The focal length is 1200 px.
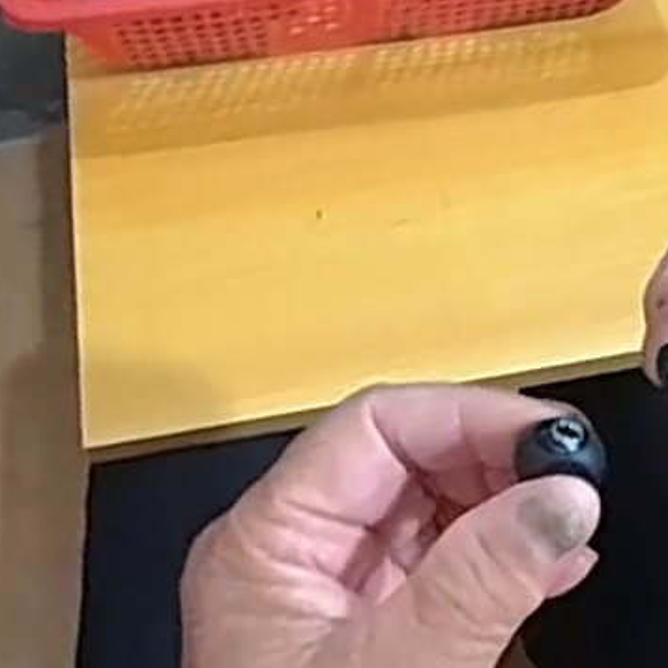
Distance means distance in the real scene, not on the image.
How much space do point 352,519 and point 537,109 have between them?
0.32 m

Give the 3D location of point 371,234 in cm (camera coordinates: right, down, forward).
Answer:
(1.6, -4.3, 51.6)

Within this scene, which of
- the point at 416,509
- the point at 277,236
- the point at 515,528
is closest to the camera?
the point at 515,528

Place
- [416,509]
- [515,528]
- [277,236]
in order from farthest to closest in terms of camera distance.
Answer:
[277,236] → [416,509] → [515,528]

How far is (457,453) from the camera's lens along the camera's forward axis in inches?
10.02

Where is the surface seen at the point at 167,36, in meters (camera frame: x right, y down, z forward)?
(-0.072, -0.129, 0.520)

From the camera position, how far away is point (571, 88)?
0.54 metres

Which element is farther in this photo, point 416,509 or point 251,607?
point 416,509

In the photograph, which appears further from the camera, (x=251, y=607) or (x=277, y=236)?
(x=277, y=236)

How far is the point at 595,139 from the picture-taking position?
1.746 ft

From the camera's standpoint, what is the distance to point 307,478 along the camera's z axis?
25.3 centimetres

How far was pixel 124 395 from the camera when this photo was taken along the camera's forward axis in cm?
48.1

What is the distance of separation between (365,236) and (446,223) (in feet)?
0.12

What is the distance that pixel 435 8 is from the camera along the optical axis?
1.698 ft

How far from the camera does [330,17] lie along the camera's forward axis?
52.3 cm

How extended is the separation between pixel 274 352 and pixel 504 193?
0.411ft

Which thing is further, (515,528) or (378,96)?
(378,96)

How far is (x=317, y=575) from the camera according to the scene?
0.25 meters

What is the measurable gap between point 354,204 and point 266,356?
2.96 inches

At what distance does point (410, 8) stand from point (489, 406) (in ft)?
1.02

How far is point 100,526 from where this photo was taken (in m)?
0.51

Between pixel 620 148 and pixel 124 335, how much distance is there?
0.763 ft

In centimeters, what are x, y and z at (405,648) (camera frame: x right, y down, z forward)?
(1.4, 5.9, 23.0)
